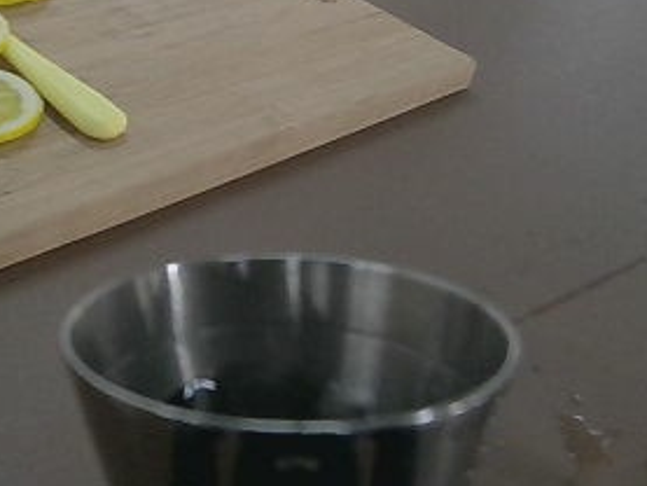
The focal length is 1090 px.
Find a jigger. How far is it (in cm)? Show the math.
Location: (309, 456)
Edge pixels: (103, 466), (470, 466)
Size in pixels = 470 − 103 = 367 px
True size ≈ 5.3 cm
Depth = focal length × true size / size in pixels = 1090 × 5.3 / 367 = 15.7 cm
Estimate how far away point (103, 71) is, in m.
0.499
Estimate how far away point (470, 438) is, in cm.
15.5
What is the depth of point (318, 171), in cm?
48.3
